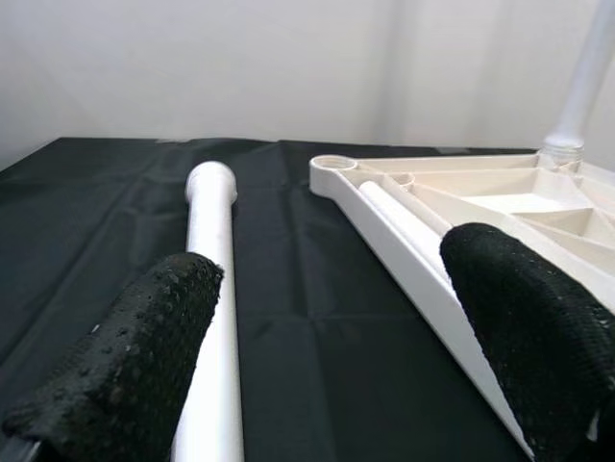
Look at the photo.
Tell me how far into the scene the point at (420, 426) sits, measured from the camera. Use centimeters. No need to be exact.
20 cm
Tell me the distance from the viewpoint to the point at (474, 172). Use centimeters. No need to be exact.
45 cm
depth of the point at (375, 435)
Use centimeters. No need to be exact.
19 cm
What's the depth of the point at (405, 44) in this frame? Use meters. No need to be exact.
0.60 m
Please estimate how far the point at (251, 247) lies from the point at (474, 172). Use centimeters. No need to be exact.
28 cm
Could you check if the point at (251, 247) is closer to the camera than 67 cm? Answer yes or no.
Yes
